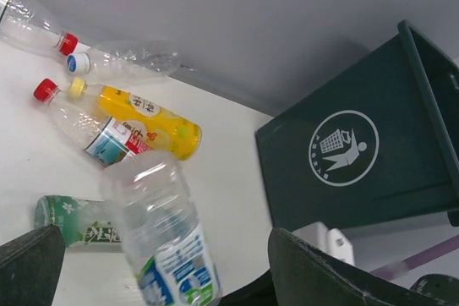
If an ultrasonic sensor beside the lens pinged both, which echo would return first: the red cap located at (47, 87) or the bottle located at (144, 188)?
The bottle
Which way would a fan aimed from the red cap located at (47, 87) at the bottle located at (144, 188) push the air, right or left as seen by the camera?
Right
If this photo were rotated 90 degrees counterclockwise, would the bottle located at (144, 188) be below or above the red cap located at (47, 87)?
Above
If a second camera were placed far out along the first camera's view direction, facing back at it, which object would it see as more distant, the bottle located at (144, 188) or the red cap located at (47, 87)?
The bottle
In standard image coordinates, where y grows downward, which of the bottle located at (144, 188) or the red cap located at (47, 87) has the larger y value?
The bottle
